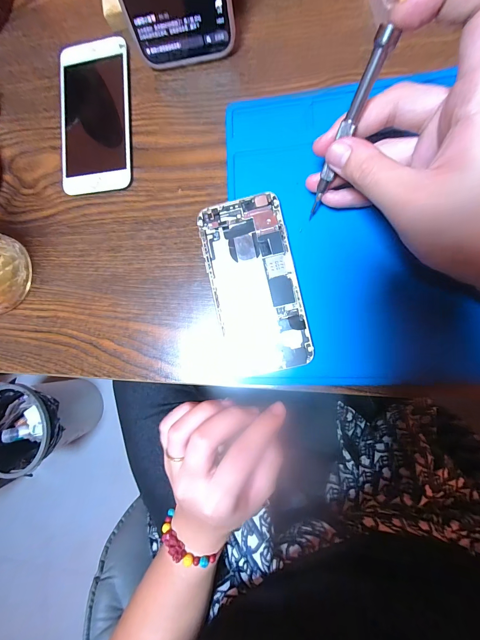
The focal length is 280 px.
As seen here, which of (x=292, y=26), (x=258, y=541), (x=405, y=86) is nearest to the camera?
(x=405, y=86)

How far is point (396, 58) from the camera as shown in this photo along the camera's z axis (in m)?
0.217

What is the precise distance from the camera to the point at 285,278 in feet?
0.719

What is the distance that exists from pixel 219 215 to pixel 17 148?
213 mm

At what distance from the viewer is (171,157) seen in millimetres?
244

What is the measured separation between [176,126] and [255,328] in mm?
188

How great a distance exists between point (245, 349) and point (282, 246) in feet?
0.278

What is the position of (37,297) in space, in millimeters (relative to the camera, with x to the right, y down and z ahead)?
(-185, -20, 260)

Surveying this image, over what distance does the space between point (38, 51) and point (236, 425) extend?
1.269 feet

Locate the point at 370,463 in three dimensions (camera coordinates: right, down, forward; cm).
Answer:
(16.5, 18.2, 36.1)

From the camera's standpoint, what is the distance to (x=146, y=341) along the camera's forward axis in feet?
0.792

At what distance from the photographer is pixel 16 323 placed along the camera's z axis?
0.265 meters

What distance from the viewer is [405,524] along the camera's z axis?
0.304 meters

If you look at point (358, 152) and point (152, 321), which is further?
point (152, 321)

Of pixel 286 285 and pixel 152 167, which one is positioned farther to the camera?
pixel 152 167

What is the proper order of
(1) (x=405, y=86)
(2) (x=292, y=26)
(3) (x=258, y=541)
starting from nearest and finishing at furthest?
(1) (x=405, y=86) → (2) (x=292, y=26) → (3) (x=258, y=541)

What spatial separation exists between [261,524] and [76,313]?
0.278 m

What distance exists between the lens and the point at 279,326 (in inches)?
8.54

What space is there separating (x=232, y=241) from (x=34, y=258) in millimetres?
186

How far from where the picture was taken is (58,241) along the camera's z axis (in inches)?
10.17

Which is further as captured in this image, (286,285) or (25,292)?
(25,292)

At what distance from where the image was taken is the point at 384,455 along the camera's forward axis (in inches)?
14.29

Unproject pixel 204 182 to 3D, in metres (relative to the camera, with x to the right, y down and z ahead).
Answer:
(-0.030, -0.116, 0.240)
